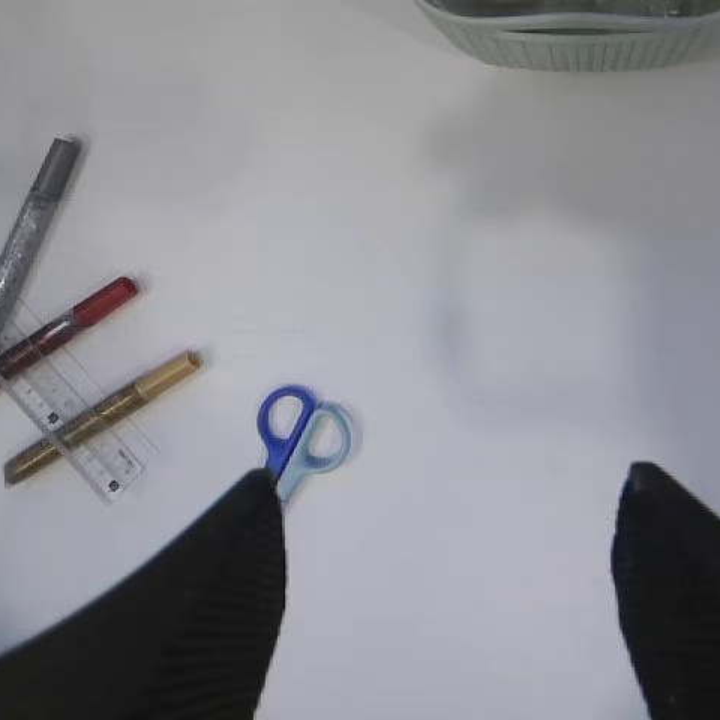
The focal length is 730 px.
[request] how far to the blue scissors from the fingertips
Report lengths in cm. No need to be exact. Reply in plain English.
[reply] Right now, the blue scissors is 28 cm from the gripper tips.
